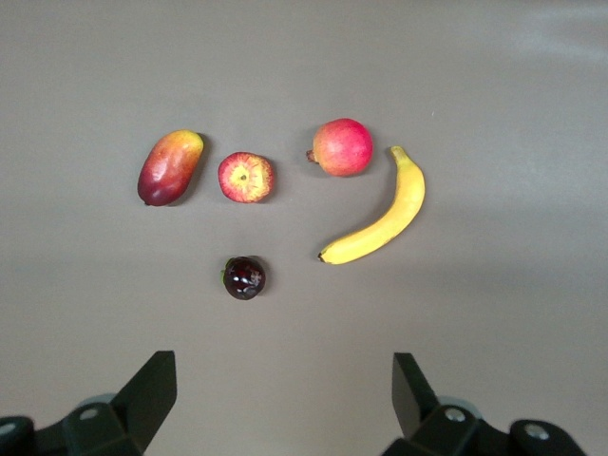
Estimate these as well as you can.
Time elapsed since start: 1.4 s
(1) Going 70 centimeters along the direction the fingers point: short of the banana @ [395, 217] still? Write 1 for yes and 0 for no.
Solution: 0
(2) How far should the hand move laterally to line up with the banana @ [395, 217]?
Solution: Right by 12.8 centimeters.
(3) Do you need to move left to be aligned with the apple @ [247, 178]? Write 1 for yes and 0 for no.
Solution: 1
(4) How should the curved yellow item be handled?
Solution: Gently, to avoid bruising it.
(5) Distance the end effector must still advance to draw level with the apple @ [247, 178]?
Solution: 32.8 centimeters.
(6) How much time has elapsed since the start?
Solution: 1.4 seconds
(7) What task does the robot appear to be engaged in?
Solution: Preparing to pick up fruit.
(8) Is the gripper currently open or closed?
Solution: The gripper is open.
